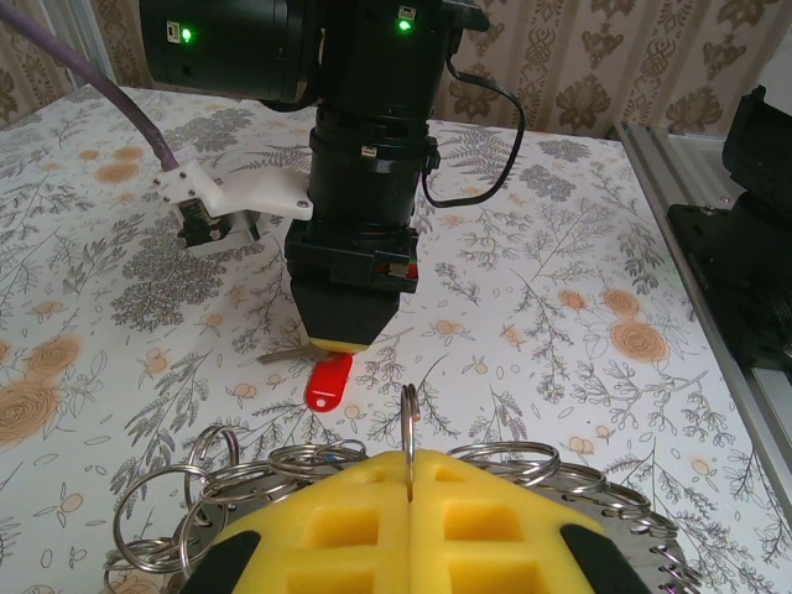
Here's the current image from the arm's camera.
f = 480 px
the red-tagged key seen at x=331, y=374 L-R distance from jaws (cm): left 4.6
the red-tagged key seen at x=331, y=374 z-depth (cm): 30.0
